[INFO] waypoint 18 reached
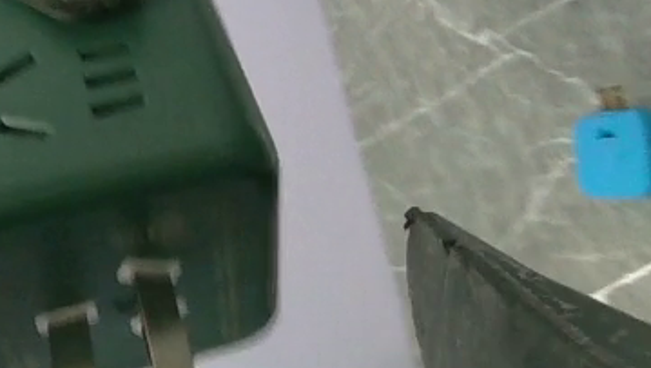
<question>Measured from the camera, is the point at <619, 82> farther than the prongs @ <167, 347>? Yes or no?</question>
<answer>Yes.</answer>
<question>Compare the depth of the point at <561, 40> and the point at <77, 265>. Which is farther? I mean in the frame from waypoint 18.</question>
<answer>point at <561, 40></answer>
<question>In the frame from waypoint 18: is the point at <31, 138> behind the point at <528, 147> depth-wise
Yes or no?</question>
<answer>No.</answer>
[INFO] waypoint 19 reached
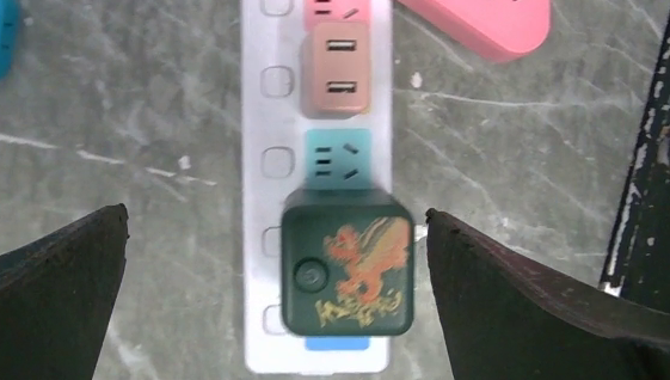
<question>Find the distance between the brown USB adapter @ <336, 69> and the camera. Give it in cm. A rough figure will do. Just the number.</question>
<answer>22</answer>
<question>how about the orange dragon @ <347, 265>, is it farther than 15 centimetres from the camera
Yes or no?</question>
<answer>Yes.</answer>
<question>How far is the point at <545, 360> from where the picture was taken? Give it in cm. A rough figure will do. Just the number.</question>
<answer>8</answer>
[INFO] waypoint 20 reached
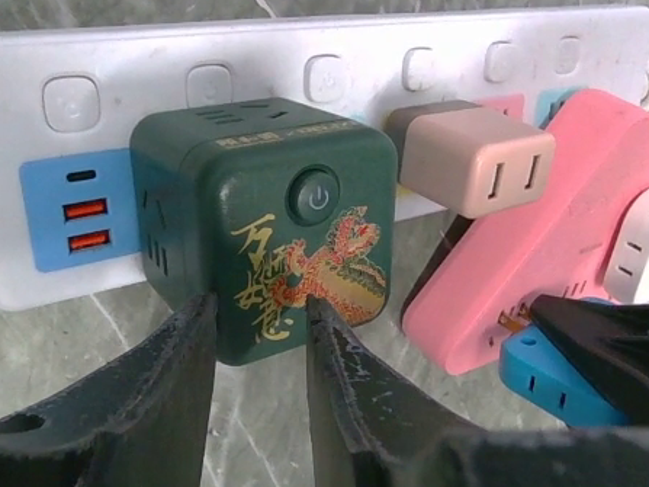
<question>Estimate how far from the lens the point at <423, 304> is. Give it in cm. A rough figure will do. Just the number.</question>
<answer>28</answer>
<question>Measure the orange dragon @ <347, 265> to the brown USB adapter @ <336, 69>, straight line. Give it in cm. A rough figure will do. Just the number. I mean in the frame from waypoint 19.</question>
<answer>8</answer>
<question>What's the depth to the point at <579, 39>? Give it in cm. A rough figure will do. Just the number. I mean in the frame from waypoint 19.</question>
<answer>30</answer>
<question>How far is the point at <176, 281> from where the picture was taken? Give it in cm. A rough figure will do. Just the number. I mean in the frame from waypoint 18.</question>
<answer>12</answer>
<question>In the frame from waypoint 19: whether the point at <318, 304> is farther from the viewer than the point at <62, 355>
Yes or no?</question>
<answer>Yes.</answer>
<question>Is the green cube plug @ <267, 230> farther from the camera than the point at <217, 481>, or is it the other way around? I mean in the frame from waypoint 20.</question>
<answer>point at <217, 481></answer>
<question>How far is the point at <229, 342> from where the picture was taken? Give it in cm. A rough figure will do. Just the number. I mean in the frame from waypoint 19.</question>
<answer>31</answer>
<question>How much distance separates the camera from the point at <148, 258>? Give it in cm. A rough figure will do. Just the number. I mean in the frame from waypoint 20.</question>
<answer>18</answer>
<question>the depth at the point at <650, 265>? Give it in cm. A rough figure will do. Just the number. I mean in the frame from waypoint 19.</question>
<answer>32</answer>
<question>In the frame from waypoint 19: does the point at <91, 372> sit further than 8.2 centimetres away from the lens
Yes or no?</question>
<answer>Yes.</answer>
